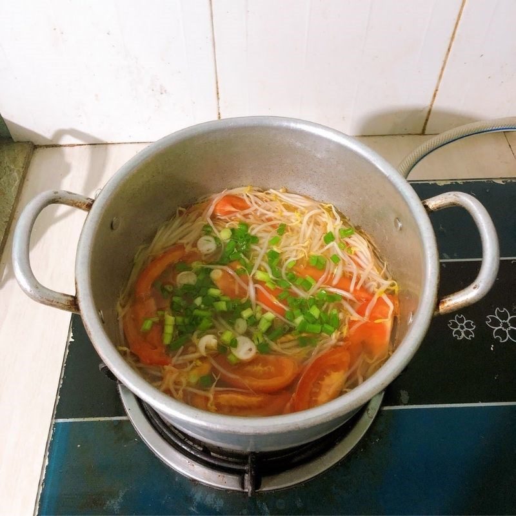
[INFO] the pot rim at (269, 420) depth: 41.7cm
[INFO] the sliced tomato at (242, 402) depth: 50.5cm
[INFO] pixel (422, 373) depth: 56.1cm
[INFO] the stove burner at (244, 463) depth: 51.1cm
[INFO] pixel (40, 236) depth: 66.6cm
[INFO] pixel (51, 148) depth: 74.1cm
